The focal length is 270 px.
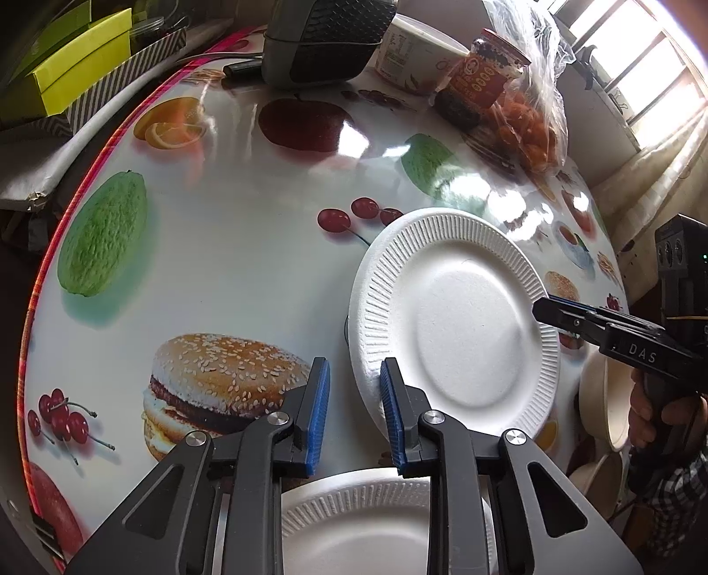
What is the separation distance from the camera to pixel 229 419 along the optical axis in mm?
113

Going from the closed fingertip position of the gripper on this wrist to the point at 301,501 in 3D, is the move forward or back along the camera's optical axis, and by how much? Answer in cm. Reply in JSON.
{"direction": "back", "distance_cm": 3.5}

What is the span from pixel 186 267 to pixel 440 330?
150 mm

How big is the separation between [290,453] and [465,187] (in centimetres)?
24.3

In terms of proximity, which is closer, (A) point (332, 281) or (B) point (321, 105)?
(A) point (332, 281)

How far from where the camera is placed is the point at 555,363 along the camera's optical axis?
0.167 metres

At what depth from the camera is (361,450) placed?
5.00 inches

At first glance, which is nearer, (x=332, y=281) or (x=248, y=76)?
(x=332, y=281)

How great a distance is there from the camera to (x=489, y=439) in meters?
0.068

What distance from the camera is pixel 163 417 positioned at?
10.2 centimetres

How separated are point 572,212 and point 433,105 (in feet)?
0.917

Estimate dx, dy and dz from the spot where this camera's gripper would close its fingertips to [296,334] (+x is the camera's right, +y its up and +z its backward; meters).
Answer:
(-0.028, 0.016, -0.006)

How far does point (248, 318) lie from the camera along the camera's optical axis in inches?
5.19

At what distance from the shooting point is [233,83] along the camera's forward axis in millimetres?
183

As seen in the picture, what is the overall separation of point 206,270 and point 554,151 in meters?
0.436

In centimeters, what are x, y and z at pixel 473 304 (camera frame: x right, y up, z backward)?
(8.2, -0.5, -17.1)

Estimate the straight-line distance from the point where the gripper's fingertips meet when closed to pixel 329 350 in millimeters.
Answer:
16

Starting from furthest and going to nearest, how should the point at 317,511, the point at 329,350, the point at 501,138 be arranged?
the point at 501,138 > the point at 329,350 > the point at 317,511

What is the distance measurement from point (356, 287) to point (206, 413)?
99 mm

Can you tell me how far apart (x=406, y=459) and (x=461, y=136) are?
1.056 ft

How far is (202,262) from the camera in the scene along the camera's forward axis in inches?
5.18

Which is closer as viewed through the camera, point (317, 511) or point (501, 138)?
point (317, 511)

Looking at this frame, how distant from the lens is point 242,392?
0.392 ft

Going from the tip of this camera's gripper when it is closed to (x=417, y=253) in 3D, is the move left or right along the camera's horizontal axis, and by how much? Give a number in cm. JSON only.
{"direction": "right", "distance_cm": 4.0}

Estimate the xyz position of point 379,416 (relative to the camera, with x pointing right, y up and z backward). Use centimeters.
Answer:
(1.2, -5.5, -11.6)

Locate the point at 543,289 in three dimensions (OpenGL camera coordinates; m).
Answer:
(0.154, 0.006, -0.181)

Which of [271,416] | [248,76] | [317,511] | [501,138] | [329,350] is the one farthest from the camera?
[501,138]
